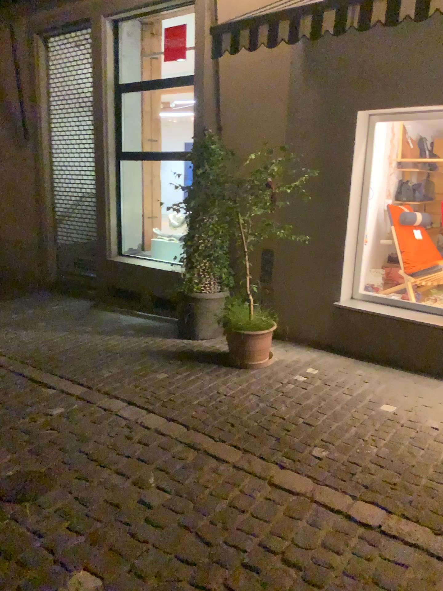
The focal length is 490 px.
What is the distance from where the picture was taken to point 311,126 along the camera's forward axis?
4688 mm

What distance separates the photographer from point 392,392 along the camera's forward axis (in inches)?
150

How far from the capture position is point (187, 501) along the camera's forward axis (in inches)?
102

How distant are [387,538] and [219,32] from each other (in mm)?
3512

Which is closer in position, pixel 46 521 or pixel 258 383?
pixel 46 521

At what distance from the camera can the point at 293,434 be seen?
10.7 feet

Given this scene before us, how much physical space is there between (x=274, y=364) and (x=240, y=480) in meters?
1.74

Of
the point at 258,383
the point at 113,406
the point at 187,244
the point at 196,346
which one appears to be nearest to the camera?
the point at 113,406

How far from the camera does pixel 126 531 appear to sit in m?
2.35

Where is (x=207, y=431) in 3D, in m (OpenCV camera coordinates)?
(-0.09, 0.96, 3.31)

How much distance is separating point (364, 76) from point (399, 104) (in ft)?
1.37

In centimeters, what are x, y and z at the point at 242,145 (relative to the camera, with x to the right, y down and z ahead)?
(22, -143, 490)

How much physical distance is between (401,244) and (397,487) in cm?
269

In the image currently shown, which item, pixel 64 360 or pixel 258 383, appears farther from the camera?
pixel 64 360

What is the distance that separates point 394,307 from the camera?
452 cm

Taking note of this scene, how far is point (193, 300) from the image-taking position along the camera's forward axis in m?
4.78

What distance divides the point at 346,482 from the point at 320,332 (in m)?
2.25

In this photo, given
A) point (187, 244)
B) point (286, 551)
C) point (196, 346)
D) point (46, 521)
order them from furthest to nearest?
point (196, 346), point (187, 244), point (46, 521), point (286, 551)

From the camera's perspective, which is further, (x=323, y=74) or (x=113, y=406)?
(x=323, y=74)

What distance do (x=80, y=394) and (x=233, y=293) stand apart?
66.0 inches

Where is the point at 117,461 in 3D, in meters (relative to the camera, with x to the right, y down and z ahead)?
(-0.62, 1.04, 2.94)

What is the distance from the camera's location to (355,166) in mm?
4453

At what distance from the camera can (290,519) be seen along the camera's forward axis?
8.07ft
